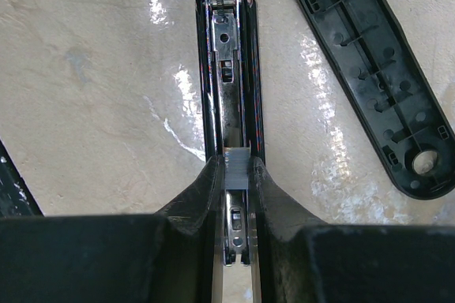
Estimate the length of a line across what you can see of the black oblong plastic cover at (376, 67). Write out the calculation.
Actual size ≈ 4.0 cm
Opposite edges: (342, 86), (411, 50)
Size in pixels = √((411 − 342)² + (86 − 50)²) = 78 px
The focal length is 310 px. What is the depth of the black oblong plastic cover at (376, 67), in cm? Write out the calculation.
Distance = focal length × actual size ÷ size in pixels = 310 × 4.0 ÷ 78 = 15.9 cm
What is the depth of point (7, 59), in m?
0.18
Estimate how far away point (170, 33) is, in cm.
17.1
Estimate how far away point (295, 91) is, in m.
0.18
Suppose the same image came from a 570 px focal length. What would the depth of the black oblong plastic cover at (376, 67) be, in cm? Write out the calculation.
Distance = focal length × actual size ÷ size in pixels = 570 × 4.0 ÷ 78 = 29.2 cm
